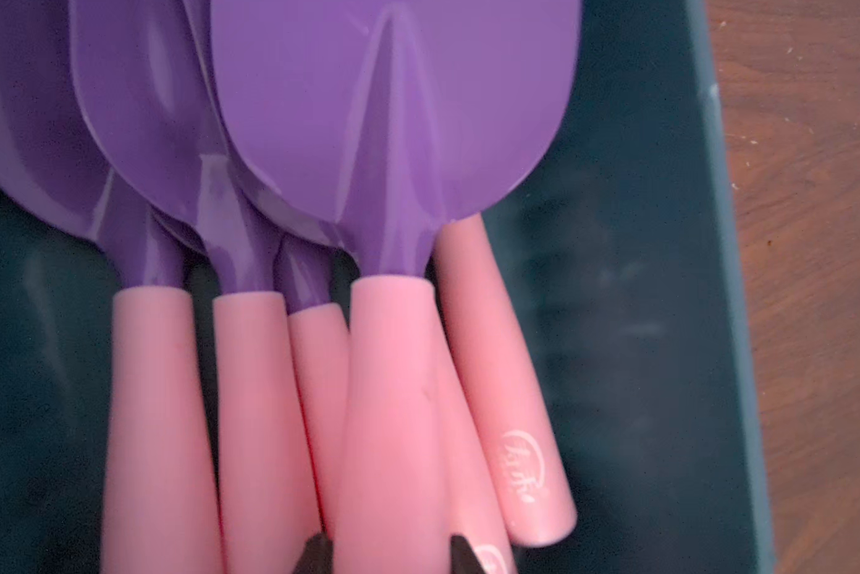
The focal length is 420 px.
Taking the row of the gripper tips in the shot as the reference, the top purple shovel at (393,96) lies above it.
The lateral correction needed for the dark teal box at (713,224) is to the right.
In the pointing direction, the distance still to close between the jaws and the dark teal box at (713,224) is 3.6 cm.
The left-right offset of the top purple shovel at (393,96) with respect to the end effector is 0.2 cm to the right.
